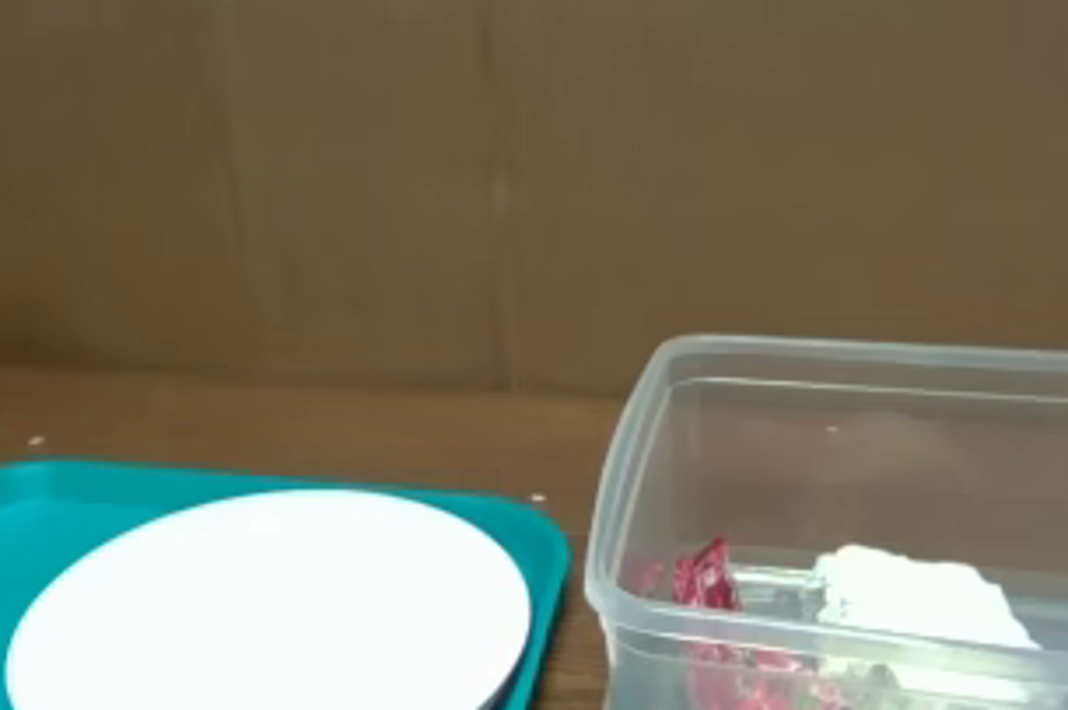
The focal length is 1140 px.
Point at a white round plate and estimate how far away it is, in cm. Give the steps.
Position in the image: (271, 648)
Edge pixels: (15, 706), (527, 604)
Size in pixels = √((527 − 15)² + (706 − 604)²) = 522 px
Actual size ≈ 17.8 cm
Depth = focal length × actual size / size in pixels = 1140 × 17.8 / 522 = 38.9 cm
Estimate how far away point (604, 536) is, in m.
0.30
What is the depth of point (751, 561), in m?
0.43
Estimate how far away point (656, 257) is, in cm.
59.3
